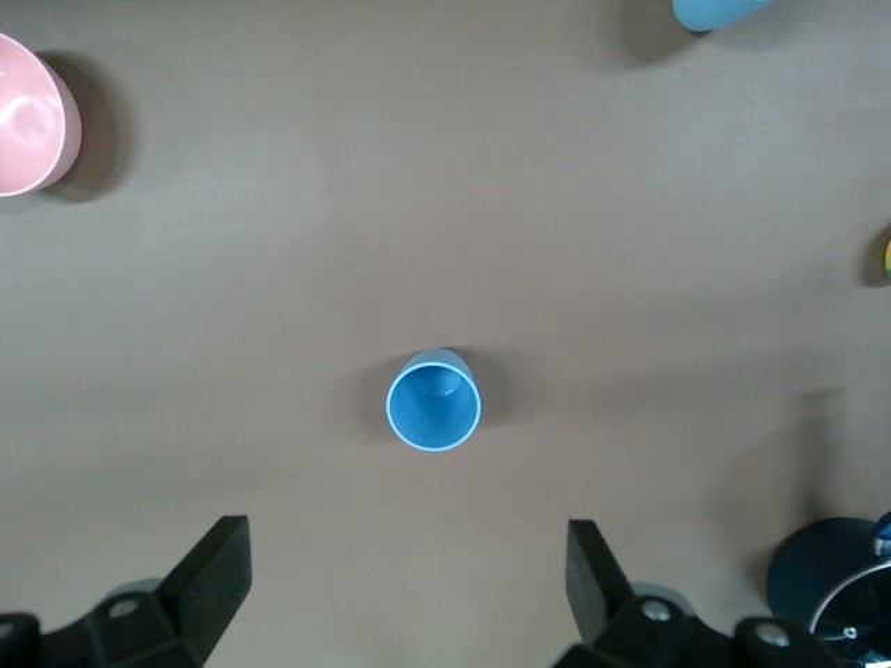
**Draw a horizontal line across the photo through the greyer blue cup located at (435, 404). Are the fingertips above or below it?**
below

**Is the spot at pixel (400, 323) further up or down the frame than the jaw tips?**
up

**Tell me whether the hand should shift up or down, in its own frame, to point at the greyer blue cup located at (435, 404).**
down

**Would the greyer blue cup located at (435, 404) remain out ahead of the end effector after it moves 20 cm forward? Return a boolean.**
true

